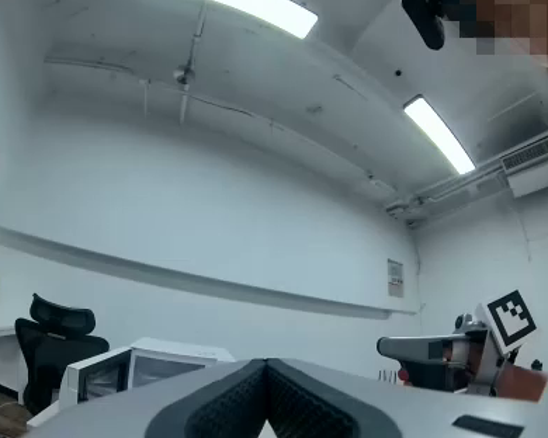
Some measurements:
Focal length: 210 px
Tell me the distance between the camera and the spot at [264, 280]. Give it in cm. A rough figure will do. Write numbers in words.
One hundred ninety-three centimetres
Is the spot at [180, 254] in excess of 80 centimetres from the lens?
Yes
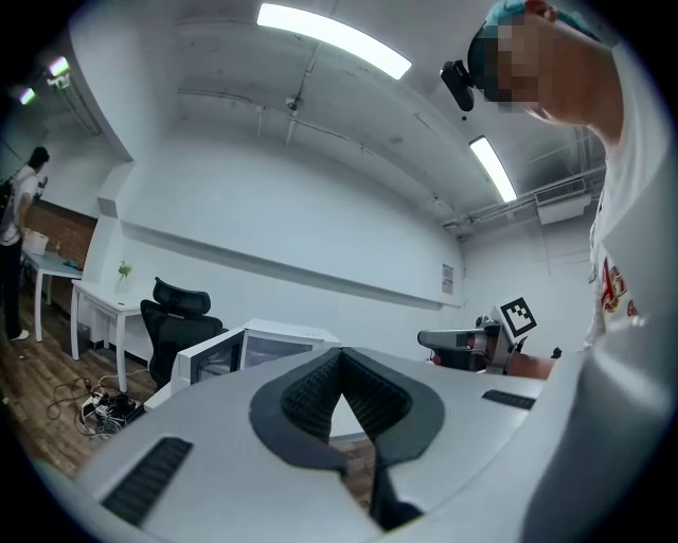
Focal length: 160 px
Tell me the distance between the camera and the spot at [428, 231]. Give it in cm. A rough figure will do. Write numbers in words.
Two hundred sixty centimetres
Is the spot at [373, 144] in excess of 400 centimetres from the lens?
No
